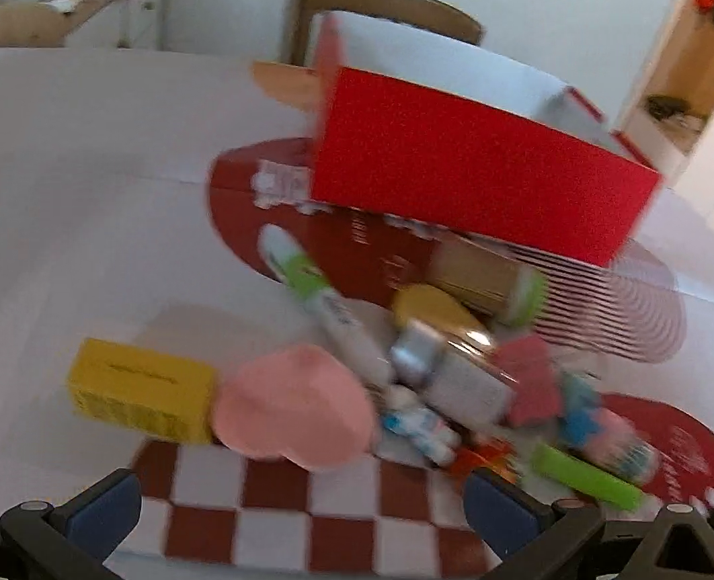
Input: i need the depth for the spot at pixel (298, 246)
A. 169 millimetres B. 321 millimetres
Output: B. 321 millimetres
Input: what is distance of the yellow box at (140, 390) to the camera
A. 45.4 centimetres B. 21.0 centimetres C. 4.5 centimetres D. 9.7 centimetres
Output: B. 21.0 centimetres
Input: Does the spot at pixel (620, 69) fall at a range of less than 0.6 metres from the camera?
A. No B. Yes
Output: A. No
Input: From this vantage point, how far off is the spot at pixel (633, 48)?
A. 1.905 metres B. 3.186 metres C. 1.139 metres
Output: C. 1.139 metres
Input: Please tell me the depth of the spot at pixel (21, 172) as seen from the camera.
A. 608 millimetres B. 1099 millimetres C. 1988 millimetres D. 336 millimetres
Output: D. 336 millimetres
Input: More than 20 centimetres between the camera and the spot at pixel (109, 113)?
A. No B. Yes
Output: B. Yes
